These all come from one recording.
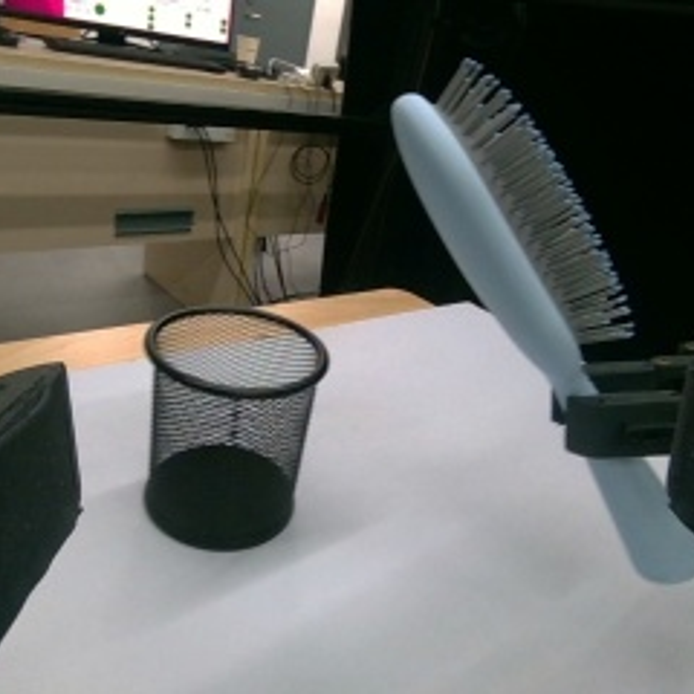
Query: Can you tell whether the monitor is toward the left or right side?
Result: Left.
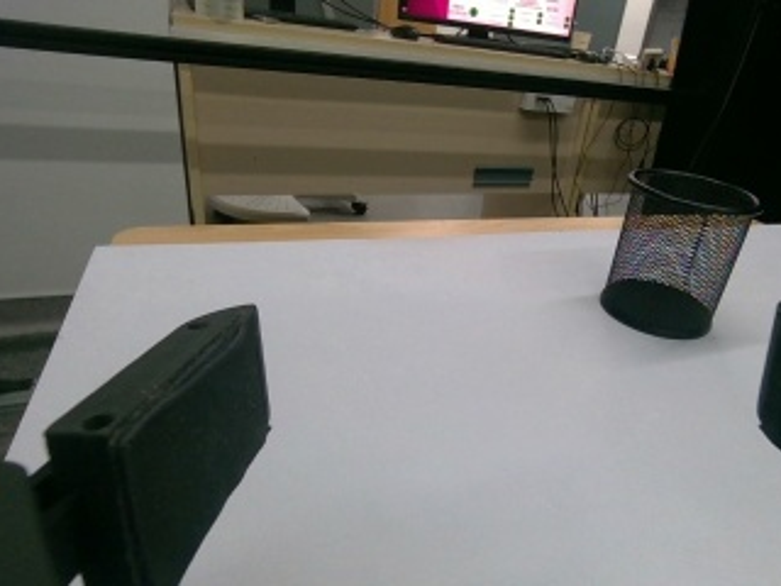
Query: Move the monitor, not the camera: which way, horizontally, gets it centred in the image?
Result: Left.
